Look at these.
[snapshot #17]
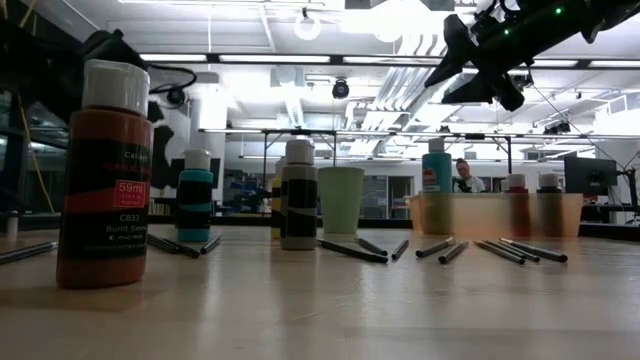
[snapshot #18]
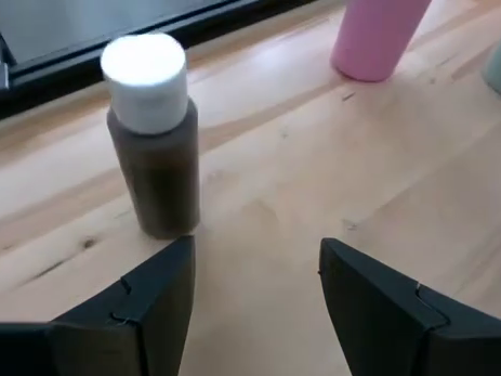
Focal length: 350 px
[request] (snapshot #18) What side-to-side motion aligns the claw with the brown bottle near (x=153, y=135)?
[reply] left: 0.037 meters
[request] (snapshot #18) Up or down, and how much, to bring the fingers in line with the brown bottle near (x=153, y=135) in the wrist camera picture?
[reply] up: 0.033 meters
